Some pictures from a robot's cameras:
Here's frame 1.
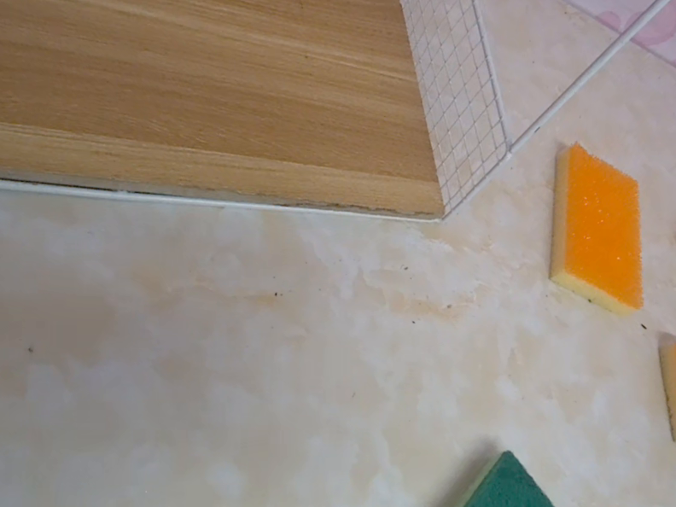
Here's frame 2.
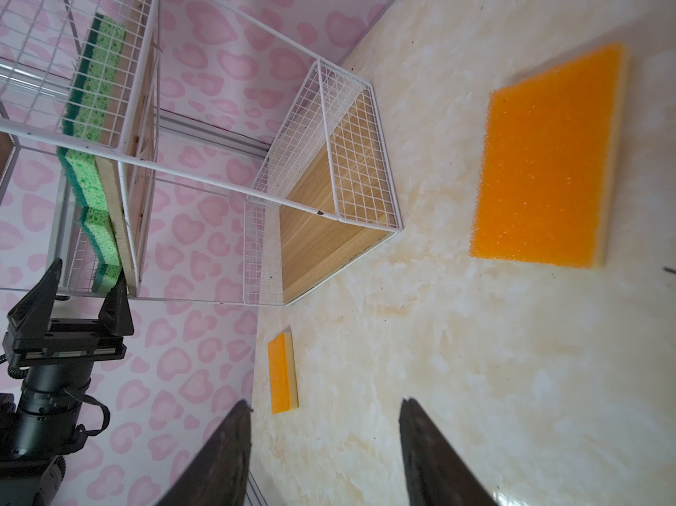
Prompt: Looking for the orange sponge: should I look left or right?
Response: right

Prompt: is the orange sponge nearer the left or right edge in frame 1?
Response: right

